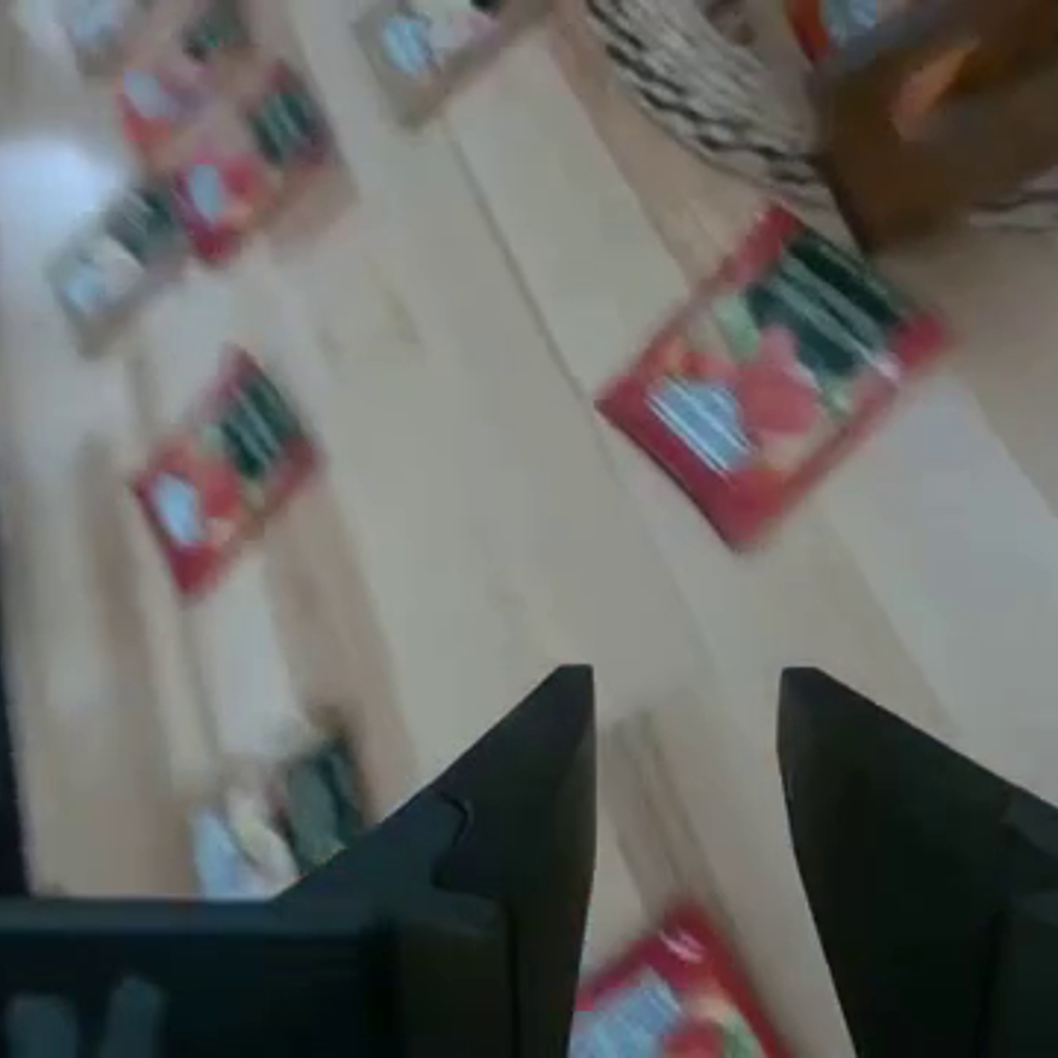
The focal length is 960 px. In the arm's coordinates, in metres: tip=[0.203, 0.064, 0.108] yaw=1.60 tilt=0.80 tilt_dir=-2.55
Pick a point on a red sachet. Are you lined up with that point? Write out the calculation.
Red sachet: at (774, 368)
Where the gripper would land if lowered vertically: (909, 758)
Error right in the picture ≈ -0.025 m
Error up in the picture ≈ 0.101 m
Picture right, in the arm's axes = (cos(yaw), sin(yaw)) = (cos(1.60), sin(1.60)) = (-0.029, 1.000)
Picture up, in the arm's axes = (-sin(yaw), cos(yaw)) = (-1.000, -0.029)
Move = error right × picture right + error up × picture up = -0.025 × (-0.029, 1.000) + 0.101 × (-1.000, -0.029) = (-0.100, -0.028) m
Target = tip + move = (0.203, 0.064) + (-0.100, -0.028) = (0.103, 0.036) m
Distance to move = √((-0.100)² + (-0.028)²) = 0.104 m
Lined up (within 0.02 m)? 0.104 ≥ 0.02, so no
